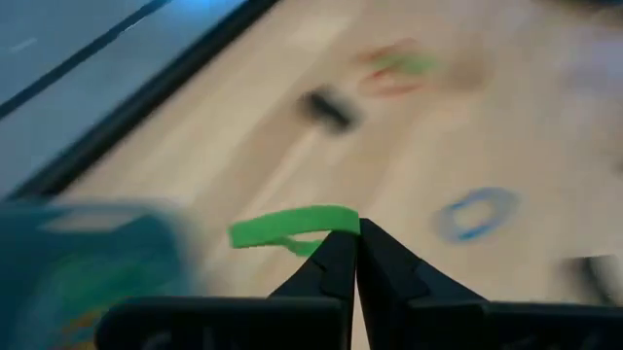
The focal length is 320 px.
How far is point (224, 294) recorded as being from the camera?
0.816 ft

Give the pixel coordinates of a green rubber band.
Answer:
(293,226)

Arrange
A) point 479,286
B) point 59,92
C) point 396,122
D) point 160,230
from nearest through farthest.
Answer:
point 160,230
point 479,286
point 396,122
point 59,92

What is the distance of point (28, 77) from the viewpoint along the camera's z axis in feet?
4.544

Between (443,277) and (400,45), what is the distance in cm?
40.3

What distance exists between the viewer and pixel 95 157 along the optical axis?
293 mm

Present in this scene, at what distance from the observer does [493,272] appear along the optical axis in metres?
0.273

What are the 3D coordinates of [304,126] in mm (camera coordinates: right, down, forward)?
(-11, -54, 333)

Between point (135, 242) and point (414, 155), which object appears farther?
point (414, 155)

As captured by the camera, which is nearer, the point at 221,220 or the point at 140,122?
the point at 221,220

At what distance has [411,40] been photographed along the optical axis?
414mm

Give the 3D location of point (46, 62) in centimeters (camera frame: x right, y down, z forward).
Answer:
(-123.4, -53.3, 143.5)

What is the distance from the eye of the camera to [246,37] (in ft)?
1.288

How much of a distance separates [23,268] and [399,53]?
42.5cm

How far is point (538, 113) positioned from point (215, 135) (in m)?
0.370

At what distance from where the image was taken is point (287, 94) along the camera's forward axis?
353mm

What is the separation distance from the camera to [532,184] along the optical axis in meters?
0.320

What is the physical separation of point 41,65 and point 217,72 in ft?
5.258
